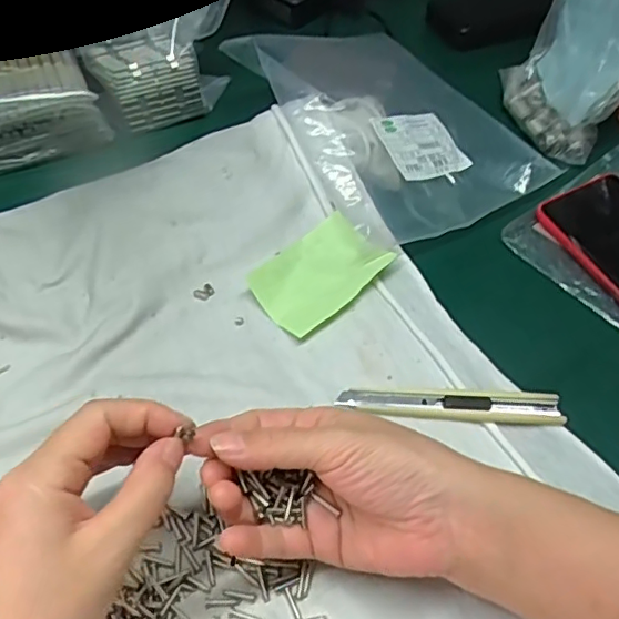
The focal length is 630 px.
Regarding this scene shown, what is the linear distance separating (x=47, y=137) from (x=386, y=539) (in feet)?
1.35

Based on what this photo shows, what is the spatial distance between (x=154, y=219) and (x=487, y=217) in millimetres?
248

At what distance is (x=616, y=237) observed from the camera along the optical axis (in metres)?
0.59

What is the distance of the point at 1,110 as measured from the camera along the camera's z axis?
1.549 feet

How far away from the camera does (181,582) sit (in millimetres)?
318

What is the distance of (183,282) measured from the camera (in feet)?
1.45

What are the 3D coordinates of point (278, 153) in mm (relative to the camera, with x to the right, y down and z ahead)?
(-23, -118, 478)

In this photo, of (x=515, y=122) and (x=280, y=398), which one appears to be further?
(x=515, y=122)

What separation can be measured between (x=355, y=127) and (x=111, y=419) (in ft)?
1.04

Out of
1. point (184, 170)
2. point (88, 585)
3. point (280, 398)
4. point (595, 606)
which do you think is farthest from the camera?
point (184, 170)

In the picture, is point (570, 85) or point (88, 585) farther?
point (570, 85)

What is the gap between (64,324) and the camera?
41.1cm

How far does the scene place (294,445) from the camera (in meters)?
0.28

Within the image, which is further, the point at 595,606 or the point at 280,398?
the point at 280,398

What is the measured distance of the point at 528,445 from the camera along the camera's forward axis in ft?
1.22

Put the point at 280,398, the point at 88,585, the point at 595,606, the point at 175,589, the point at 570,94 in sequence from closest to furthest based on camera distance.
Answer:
1. the point at 88,585
2. the point at 595,606
3. the point at 175,589
4. the point at 280,398
5. the point at 570,94

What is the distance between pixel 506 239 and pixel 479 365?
0.12 m

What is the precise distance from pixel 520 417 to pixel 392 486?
0.14 m

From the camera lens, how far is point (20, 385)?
0.39 meters

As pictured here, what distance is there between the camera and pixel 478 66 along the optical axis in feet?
2.04

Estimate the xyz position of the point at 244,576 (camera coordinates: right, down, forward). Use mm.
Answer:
(-33, 136, 321)

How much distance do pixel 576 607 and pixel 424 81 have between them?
0.46 meters

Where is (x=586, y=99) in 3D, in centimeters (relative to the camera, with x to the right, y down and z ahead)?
(23.0, -17.4, 52.2)
